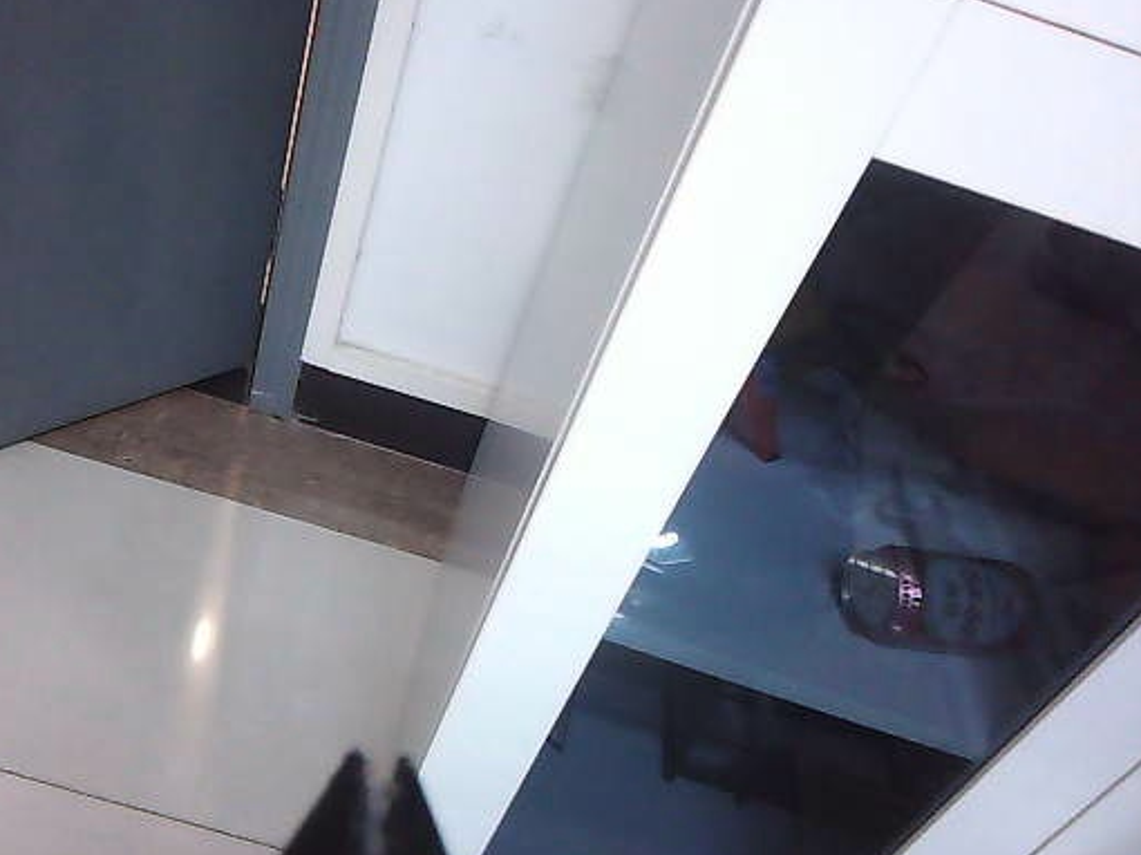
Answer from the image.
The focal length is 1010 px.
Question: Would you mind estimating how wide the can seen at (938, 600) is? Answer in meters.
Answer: 0.068

